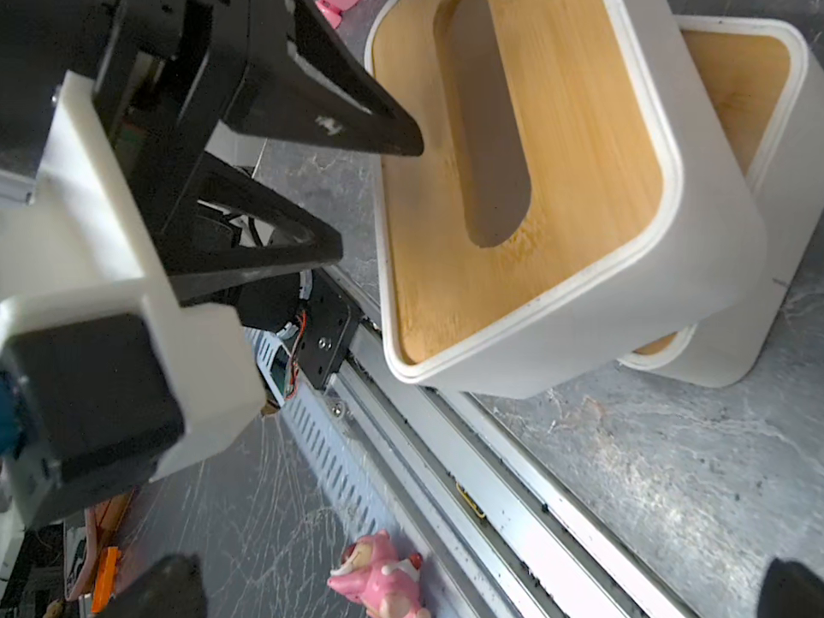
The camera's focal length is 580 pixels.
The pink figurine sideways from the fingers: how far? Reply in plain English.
The sideways correction needed to align the end effector with the pink figurine is 2.6 in to the left.
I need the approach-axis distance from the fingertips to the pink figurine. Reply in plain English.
Moving straight along its axis, the tool tip reaches the level of the pink figurine after 5.7 in.
